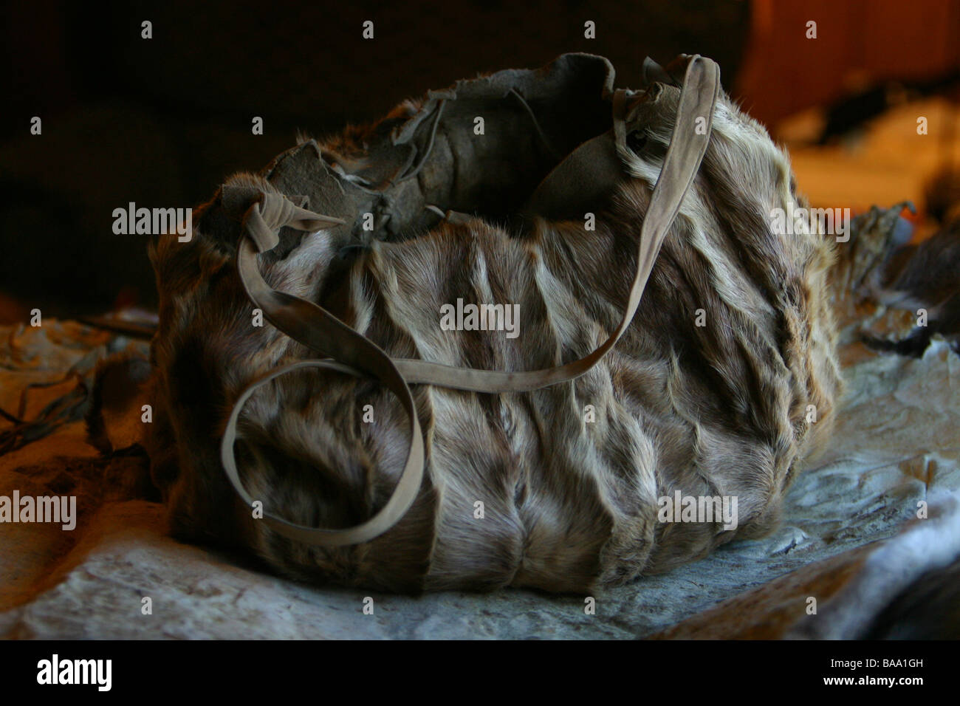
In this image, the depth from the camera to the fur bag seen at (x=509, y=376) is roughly 719mm.
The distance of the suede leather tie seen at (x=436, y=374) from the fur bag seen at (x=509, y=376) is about 40mm.
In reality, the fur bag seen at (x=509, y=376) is 388mm wide.
